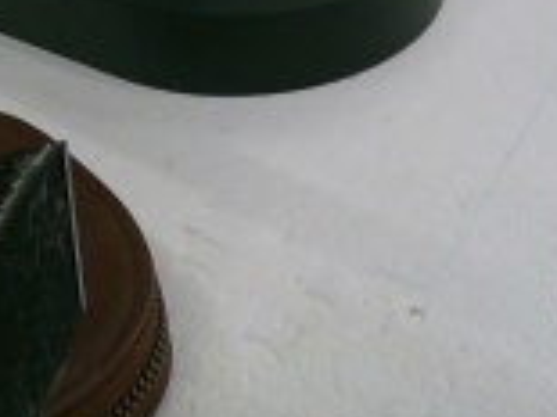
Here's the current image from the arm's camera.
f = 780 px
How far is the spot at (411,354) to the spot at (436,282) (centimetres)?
Approximately 2.3 centimetres
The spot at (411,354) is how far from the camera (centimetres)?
Approximately 17.7 centimetres
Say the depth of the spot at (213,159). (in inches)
Approximately 8.9 inches
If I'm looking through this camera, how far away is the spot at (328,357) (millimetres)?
Approximately 177 millimetres
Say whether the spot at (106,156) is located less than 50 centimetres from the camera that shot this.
Yep
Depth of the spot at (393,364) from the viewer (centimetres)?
Approximately 17.5 centimetres
